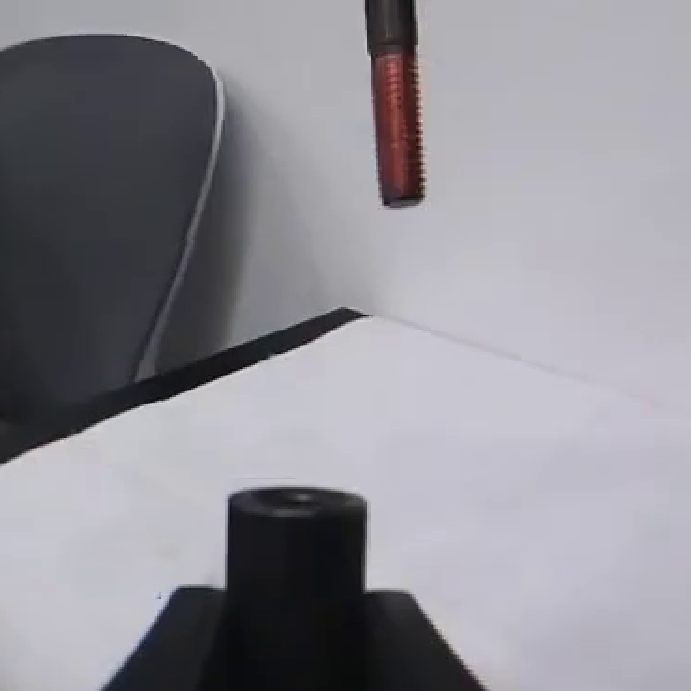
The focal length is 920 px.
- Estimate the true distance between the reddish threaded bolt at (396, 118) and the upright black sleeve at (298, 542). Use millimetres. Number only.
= 98
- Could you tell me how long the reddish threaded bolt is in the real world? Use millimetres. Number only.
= 28
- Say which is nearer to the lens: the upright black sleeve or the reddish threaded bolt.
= upright black sleeve
